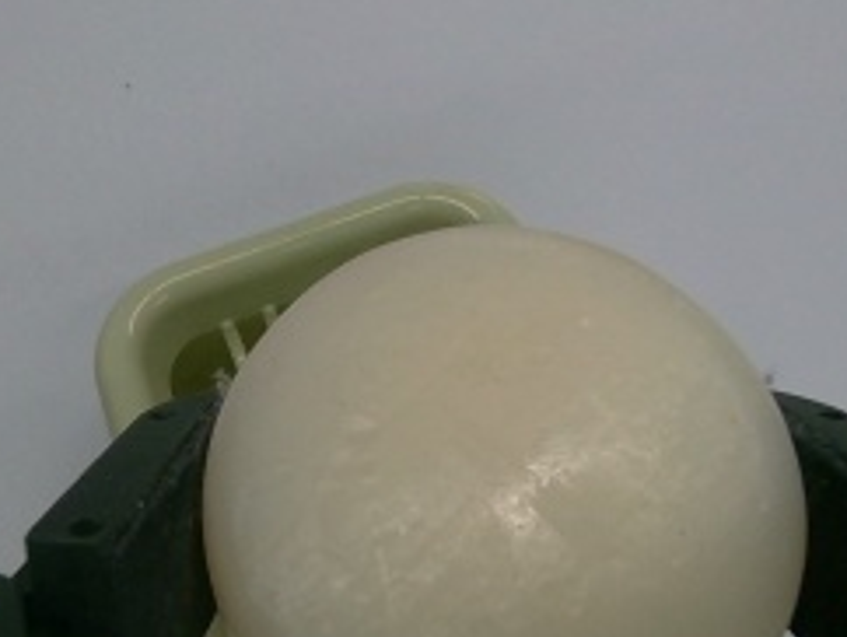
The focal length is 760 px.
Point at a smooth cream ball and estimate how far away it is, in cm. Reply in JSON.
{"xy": [505, 491], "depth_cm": 6.4}
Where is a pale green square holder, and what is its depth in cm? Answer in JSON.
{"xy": [197, 313], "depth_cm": 14.4}
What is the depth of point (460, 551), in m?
0.06
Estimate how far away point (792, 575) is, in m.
0.07
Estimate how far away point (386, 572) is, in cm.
6.3
